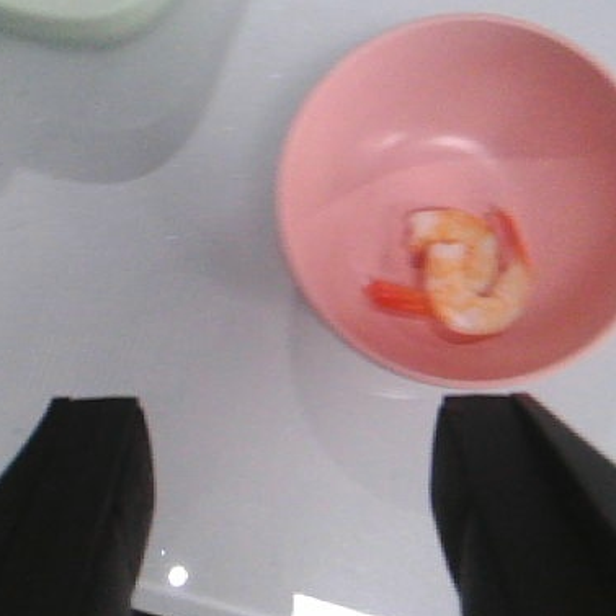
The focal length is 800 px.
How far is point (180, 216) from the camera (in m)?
0.335
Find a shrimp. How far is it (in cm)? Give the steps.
Position in the image: (476, 258)
Endpoints: (409, 247), (530, 289)
Size in the image = sqrt((530 - 409)^2 + (289 - 247)^2) = 128 px
Actual size: about 4.9 cm
Distance = focal length * actual size / size in the image = 800 * 4.9 / 128 = 30.6 cm
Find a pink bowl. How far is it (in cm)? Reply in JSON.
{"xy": [468, 111], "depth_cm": 32.2}
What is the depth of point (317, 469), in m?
0.313
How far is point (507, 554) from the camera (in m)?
0.082
